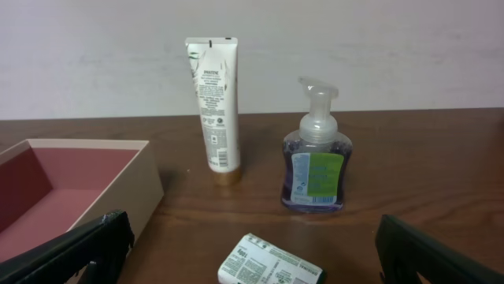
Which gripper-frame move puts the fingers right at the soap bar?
right: 0.3 in, down: 5.4 in and forward: 4.0 in
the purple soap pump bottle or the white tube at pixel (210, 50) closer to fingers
the purple soap pump bottle
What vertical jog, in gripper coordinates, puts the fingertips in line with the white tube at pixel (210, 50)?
up: 1.6 in
